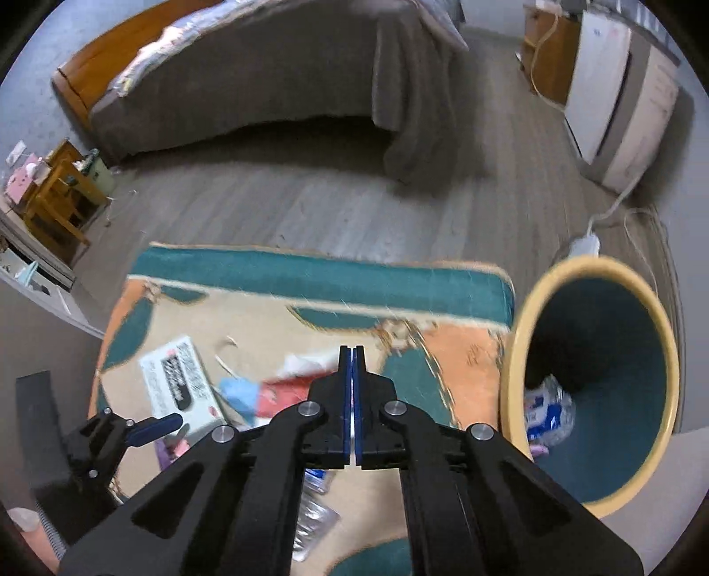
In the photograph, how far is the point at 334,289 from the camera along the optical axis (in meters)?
0.251

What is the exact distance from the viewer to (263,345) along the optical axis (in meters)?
0.249

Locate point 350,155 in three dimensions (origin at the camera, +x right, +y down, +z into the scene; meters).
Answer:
(-0.002, -0.383, 0.709)

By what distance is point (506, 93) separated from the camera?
0.837 meters

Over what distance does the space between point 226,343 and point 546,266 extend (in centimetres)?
60.1

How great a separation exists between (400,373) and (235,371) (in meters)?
0.158

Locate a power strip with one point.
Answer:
(584, 244)

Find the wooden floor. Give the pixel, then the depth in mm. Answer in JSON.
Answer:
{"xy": [288, 199], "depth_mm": 665}

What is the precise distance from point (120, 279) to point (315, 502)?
0.934 m

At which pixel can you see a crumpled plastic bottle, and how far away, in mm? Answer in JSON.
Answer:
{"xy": [550, 412], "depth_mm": 298}

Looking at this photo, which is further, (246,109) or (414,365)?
(246,109)

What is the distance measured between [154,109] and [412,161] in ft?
3.448

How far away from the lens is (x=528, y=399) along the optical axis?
316mm

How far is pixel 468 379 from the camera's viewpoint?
0.654 feet

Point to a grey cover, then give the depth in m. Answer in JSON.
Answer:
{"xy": [275, 79], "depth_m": 0.525}

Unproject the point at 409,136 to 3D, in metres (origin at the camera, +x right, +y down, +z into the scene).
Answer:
(0.135, -0.353, 0.546)

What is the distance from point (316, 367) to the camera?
0.200 m

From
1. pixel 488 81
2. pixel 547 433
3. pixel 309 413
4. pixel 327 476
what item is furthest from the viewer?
pixel 488 81

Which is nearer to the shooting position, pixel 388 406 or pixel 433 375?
pixel 388 406

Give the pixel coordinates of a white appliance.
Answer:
(621, 89)

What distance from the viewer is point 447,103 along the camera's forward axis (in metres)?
0.544

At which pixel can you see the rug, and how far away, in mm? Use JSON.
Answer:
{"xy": [309, 275], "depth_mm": 263}

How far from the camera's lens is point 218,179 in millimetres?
775
